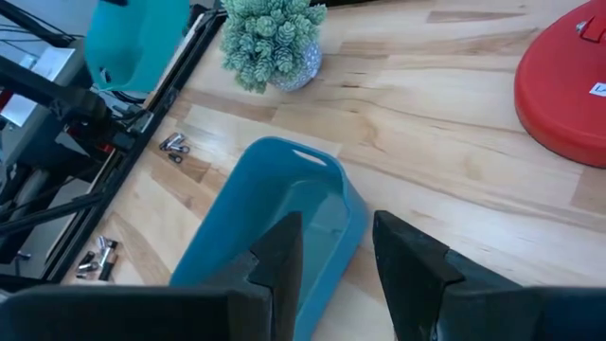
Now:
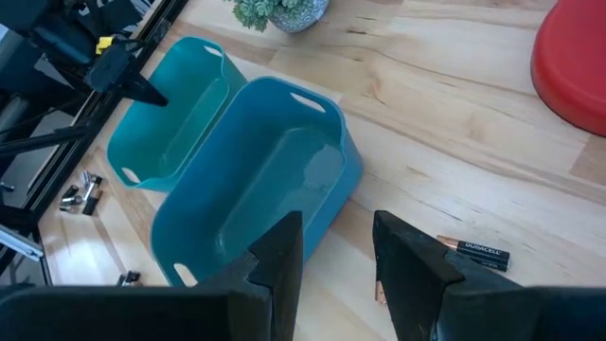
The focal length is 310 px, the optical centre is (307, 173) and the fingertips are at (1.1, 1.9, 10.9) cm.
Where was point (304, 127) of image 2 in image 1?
[308, 179]
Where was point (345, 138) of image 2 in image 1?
[347, 188]
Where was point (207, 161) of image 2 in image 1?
[219, 219]
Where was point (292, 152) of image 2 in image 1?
[298, 204]
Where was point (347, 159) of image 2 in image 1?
[351, 208]
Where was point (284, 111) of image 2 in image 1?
[288, 166]
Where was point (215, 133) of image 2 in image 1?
[225, 190]
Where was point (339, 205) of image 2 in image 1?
[349, 253]
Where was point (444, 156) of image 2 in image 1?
[446, 197]
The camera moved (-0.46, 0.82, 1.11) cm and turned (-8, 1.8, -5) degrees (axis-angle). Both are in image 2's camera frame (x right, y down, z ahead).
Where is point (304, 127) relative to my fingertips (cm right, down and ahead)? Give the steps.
In image 1: (308, 179)
Lens distortion: small
Without the rotation = (308, 179) rotated by (8, -1.8, 5) degrees = (300, 135)
Parallax in y = 135 − 127 = 8 px, too small to triangulate
Depth by eye ≈ 35.2 cm
Right of the camera = (x − centre x) × depth ÷ focal length = (304 − 307) × 35.2 ÷ 310 = -0.3 cm
Down from the camera = (y − centre y) × depth ÷ focal length = (127 − 173) × 35.2 ÷ 310 = -5.2 cm
Offset = (right, down, depth) − fingertips = (-0.3, -5.2, 35.2) − (1.1, 1.9, 10.9) = (-1.4, -7.1, 24.3) cm
Between the fingers? no
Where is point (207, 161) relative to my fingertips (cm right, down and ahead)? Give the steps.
In image 1: (219, 219)
Lens distortion: small
Without the rotation = (219, 219) rotated by (8, -1.8, 5) degrees = (207, 167)
Parallax in y = 167 − 161 = 6 px, too small to triangulate
Depth by eye ≈ 32.1 cm
Right of the camera = (x − centre x) × depth ÷ focal length = (207 − 307) × 32.1 ÷ 310 = -10.4 cm
Down from the camera = (y − centre y) × depth ÷ focal length = (161 − 173) × 32.1 ÷ 310 = -1.2 cm
Offset = (right, down, depth) − fingertips = (-10.4, -1.2, 32.1) − (1.1, 1.9, 10.9) = (-11.5, -3.1, 21.2) cm
Between the fingers? no
